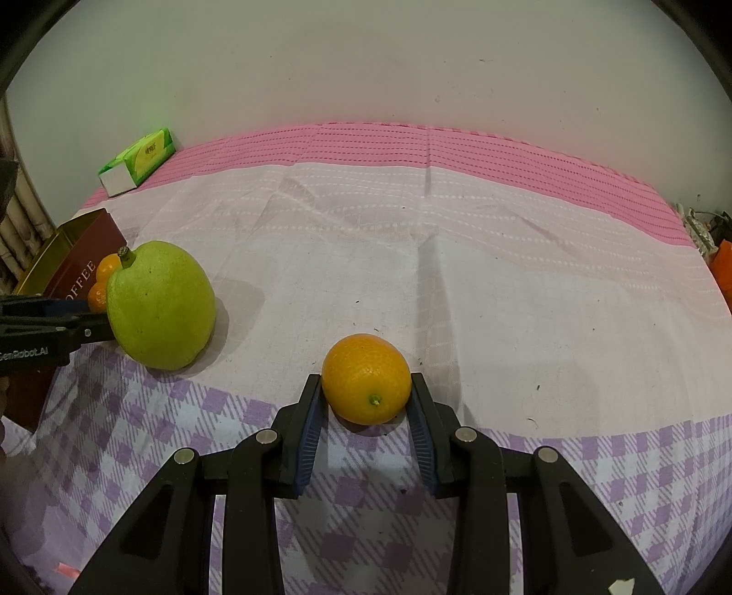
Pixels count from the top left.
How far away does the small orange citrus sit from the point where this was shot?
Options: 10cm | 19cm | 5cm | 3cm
10cm
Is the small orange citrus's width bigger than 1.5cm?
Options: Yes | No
Yes
